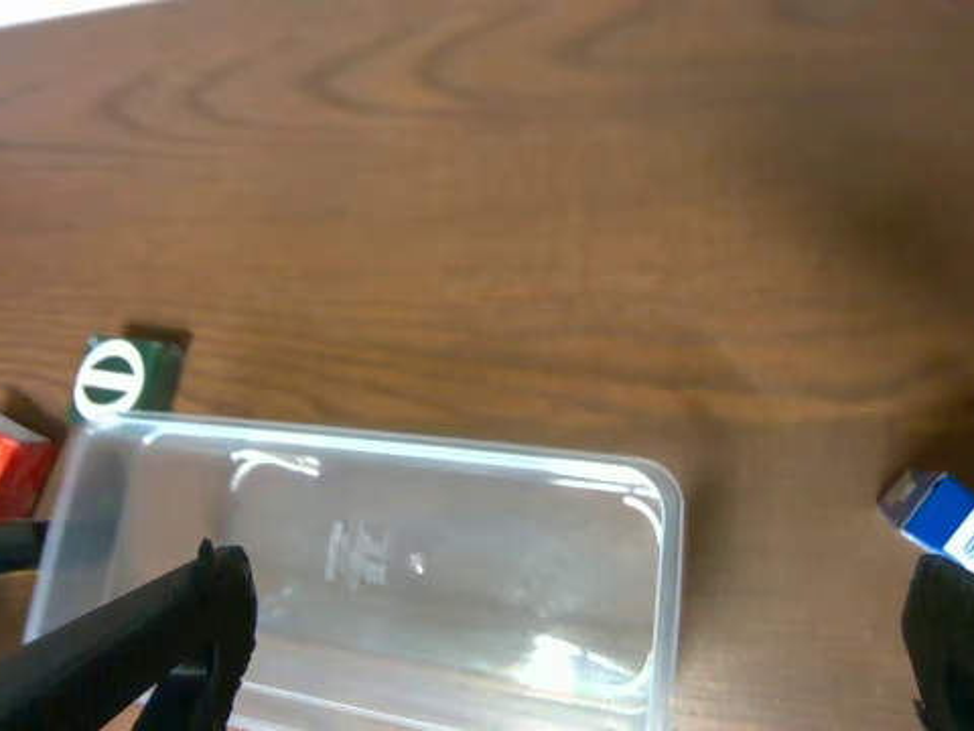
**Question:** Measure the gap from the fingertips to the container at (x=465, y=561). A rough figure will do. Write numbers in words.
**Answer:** Thirty centimetres.

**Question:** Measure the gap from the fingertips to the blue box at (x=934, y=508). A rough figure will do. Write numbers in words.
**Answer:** Nineteen centimetres.

